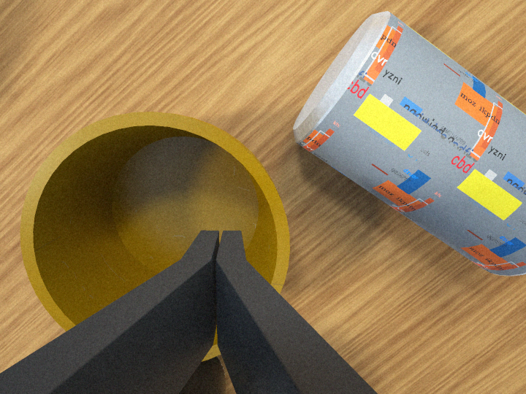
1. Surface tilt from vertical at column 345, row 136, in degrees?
53°.
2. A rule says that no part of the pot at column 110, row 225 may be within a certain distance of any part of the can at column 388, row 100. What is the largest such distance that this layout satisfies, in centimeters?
1.9 cm.
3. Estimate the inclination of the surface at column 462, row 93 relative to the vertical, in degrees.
57°.
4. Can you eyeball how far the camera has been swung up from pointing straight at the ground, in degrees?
12°.
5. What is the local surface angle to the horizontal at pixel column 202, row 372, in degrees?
90°.
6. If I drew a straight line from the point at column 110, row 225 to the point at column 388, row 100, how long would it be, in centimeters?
15.5 cm.
